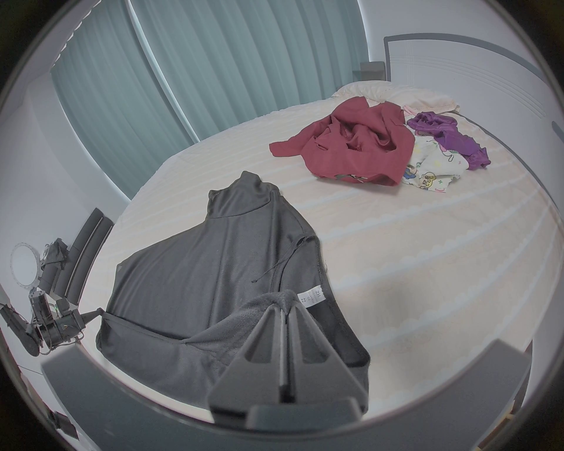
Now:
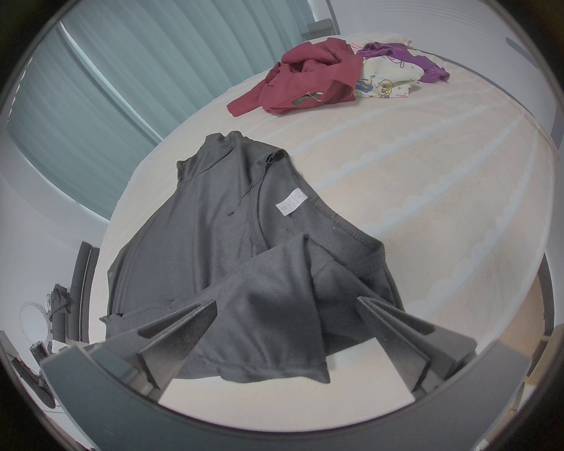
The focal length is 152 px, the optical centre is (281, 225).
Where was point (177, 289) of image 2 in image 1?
[191, 328]
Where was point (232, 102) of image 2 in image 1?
[275, 143]
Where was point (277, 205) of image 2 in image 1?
[298, 295]
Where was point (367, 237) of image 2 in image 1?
[361, 348]
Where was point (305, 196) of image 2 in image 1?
[323, 297]
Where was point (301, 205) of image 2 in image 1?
[319, 304]
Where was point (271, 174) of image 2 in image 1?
[298, 255]
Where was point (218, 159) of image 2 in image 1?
[251, 209]
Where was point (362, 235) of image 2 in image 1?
[358, 344]
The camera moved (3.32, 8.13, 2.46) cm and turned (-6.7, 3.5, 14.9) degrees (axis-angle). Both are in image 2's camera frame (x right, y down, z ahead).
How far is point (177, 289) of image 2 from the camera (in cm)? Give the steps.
In image 1: (191, 328)
Lens distortion: too large to triangulate
Depth ≈ 17.3 cm
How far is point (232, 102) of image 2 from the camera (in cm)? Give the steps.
In image 1: (275, 143)
Lens distortion: too large to triangulate
Depth ≈ 34.0 cm
